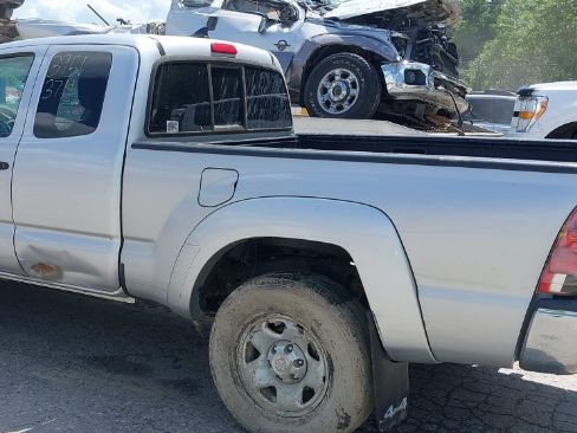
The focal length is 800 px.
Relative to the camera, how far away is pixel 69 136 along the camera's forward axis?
14.1ft

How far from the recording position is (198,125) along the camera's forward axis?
4.69 metres

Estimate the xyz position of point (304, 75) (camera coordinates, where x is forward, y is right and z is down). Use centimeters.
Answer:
(1041, 19, -181)

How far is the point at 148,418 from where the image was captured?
13.0 feet

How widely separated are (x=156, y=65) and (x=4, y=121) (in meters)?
1.04

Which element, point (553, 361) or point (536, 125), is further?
point (536, 125)

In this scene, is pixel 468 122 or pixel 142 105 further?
pixel 468 122

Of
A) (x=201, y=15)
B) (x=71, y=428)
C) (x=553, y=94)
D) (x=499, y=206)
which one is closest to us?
(x=499, y=206)

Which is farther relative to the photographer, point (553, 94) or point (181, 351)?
point (553, 94)

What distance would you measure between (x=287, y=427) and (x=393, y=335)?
2.31 ft

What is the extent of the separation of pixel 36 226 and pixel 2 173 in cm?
39

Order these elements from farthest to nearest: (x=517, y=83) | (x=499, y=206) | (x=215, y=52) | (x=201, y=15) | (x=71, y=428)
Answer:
(x=517, y=83) → (x=201, y=15) → (x=215, y=52) → (x=71, y=428) → (x=499, y=206)

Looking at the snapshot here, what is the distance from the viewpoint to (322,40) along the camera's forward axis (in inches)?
400

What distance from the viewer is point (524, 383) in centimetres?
477

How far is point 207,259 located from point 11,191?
55.6 inches

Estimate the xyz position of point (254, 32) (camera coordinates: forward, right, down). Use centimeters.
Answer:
(1077, -46, -244)

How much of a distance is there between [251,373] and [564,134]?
248 inches

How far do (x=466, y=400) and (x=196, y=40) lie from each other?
8.43 feet

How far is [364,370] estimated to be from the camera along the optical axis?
11.5 ft

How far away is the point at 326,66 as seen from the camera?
33.5ft

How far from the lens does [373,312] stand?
11.4 ft

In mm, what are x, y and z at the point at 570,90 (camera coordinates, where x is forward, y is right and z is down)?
(8869, 2958, -1320)

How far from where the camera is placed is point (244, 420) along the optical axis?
150 inches
